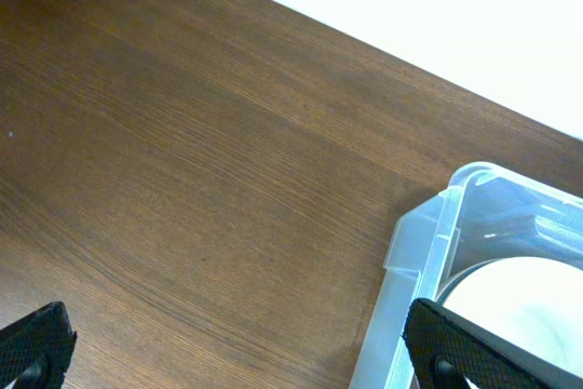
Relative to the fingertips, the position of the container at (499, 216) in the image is higher.
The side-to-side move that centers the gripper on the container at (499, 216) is 26 centimetres right.
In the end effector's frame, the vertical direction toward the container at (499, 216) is down.
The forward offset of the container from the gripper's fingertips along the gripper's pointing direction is 24 centimetres.
